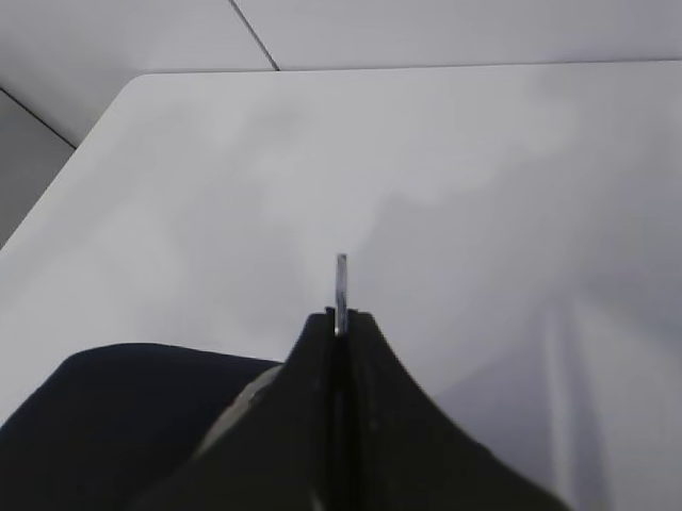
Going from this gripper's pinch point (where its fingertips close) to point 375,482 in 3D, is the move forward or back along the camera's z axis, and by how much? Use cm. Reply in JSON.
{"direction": "back", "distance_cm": 6.0}

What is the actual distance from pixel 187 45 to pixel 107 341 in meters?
0.343

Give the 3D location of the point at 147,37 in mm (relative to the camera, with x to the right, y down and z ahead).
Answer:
(-230, -234, 621)

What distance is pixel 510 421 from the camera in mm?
286

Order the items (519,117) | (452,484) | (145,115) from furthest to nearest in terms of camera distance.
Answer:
(145,115) > (519,117) > (452,484)

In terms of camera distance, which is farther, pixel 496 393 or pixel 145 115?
pixel 145 115

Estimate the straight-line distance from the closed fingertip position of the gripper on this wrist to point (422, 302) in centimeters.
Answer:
23.1

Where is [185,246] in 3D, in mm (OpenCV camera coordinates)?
(-143, 9, 475)

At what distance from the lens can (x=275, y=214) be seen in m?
0.450

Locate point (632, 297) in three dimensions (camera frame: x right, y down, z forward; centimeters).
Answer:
(16.0, 3.4, 29.2)

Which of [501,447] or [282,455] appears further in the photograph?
[501,447]

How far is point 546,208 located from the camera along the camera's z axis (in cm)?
34.4

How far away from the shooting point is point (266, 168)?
486mm

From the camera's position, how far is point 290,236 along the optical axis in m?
0.428

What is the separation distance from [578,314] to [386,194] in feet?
0.547

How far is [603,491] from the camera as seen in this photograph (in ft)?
0.830

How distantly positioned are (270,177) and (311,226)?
0.081 meters

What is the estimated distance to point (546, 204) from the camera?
345 millimetres

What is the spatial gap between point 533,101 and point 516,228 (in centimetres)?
11.3

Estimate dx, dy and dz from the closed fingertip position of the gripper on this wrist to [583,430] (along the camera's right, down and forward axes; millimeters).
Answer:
(124, 74, 149)

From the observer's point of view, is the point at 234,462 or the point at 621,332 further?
the point at 621,332

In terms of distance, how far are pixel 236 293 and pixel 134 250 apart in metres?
0.145

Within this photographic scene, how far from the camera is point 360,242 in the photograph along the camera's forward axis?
1.294 feet

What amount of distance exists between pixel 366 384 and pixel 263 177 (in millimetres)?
411

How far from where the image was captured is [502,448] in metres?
0.282

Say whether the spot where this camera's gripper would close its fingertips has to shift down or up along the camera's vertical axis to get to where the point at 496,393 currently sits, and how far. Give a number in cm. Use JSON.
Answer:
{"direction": "down", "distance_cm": 6.3}

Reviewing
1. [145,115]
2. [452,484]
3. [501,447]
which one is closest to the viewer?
[452,484]
